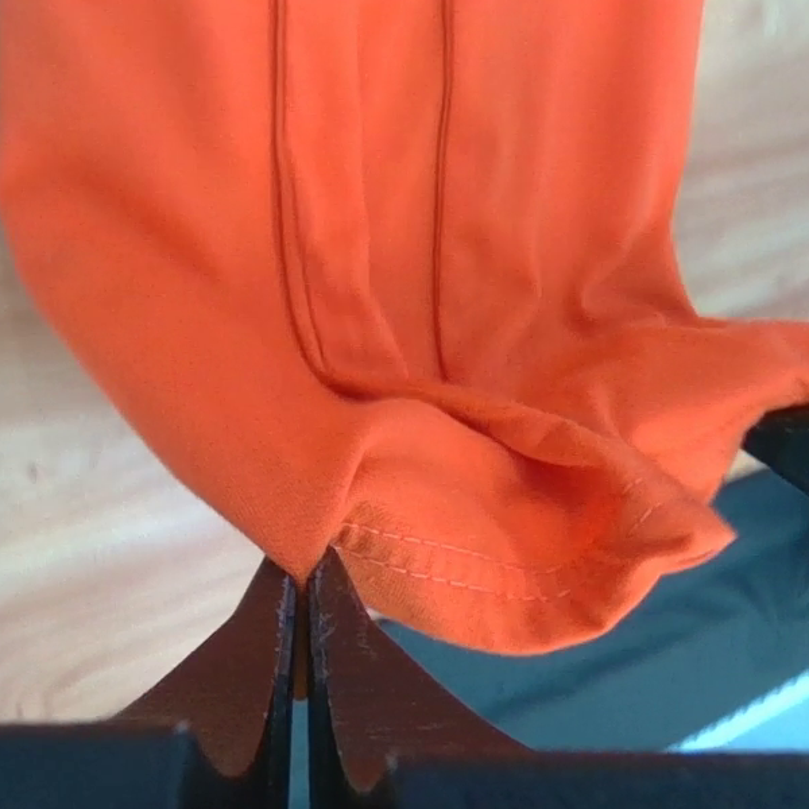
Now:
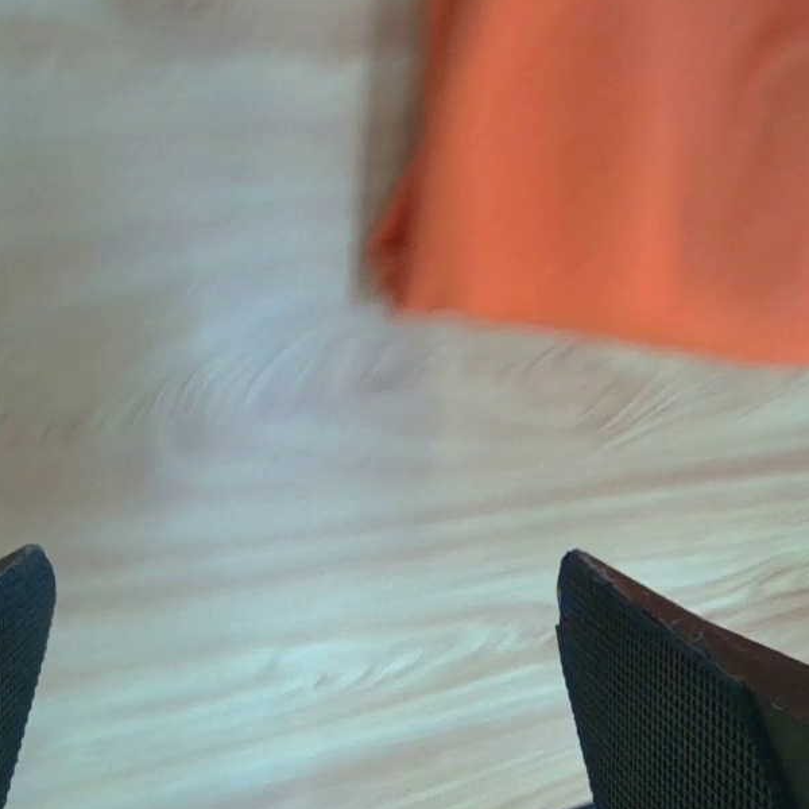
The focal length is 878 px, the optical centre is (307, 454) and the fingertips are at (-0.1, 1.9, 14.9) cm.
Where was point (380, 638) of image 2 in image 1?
[86, 418]
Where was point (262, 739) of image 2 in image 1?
out of view
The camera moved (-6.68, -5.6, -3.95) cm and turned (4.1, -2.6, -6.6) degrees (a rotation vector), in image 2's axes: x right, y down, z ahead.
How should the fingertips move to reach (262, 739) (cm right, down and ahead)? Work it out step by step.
Match in image 1: out of view, so can't triangulate
Depth ≈ 26.7 cm
Right of the camera = (x − centre x) × depth / focal length = (262 − 307) × 26.7 / 878 = -1.4 cm
Down from the camera = (y − centre y) × depth / focal length = (739 − 454) × 26.7 / 878 = 8.7 cm
Offset = (right, down, depth) − fingertips = (-1.4, 8.7, 26.7) − (-0.1, 1.9, 14.9) = (-1.3, 6.8, 11.8) cm
Between the fingers? no
